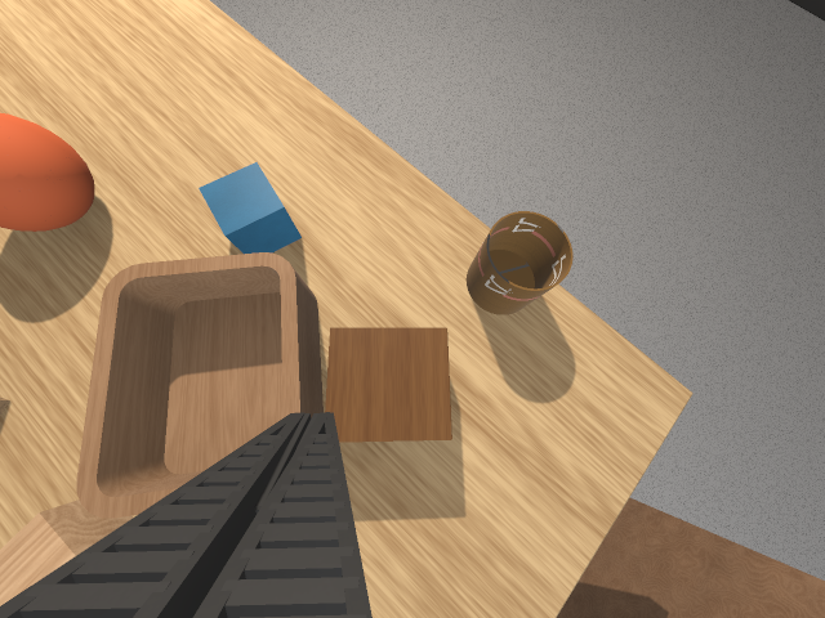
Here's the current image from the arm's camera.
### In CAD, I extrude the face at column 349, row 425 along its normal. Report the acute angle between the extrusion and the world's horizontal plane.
90 degrees.

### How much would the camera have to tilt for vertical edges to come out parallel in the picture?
74 degrees.

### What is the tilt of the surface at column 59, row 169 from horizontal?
77 degrees.

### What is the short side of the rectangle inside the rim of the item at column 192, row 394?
87 mm.

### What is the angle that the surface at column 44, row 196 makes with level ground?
79 degrees.

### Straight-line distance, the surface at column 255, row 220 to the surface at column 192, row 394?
121 mm.

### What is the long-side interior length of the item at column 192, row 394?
112 mm.

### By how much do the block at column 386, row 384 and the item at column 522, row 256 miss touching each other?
42 mm.

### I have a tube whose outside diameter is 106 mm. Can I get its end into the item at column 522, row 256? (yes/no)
No.

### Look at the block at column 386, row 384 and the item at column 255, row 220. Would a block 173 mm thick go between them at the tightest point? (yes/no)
No.

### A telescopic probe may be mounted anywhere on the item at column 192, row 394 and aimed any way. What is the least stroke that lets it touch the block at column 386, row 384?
8 mm.

